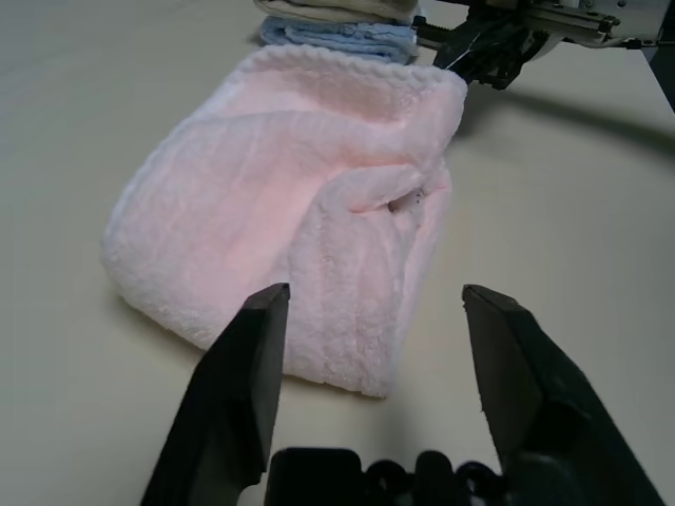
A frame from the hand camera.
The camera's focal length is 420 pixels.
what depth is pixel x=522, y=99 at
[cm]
Estimated at 40.8 centimeters.
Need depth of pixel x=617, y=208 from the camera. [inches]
Roughly 11.4 inches from the viewpoint.
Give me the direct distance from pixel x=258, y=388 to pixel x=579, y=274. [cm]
About 22.2 centimeters apart.
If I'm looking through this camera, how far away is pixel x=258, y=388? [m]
0.077 meters.
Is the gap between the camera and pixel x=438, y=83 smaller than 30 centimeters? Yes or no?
Yes
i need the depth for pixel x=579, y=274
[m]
Close to 0.238 meters.
